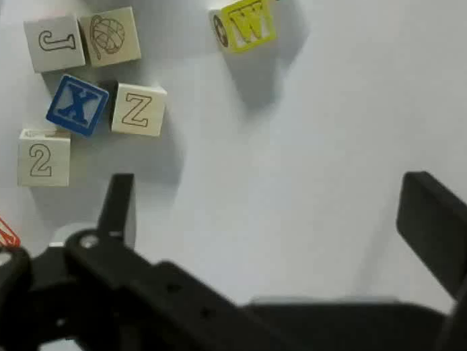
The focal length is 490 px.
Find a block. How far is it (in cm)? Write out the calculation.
Position in the image: (141, 100)
Opposite edges: (113, 107), (163, 113)
Apparent size = √((163 − 113)² + (113 − 107)²) = 50 px
True size ≈ 3.1 cm
Distance = focal length × true size ÷ apparent size = 490 × 3.1 ÷ 50 = 30.4 cm
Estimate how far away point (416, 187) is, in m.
0.149
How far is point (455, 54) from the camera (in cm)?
36.2
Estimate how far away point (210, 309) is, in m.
0.087
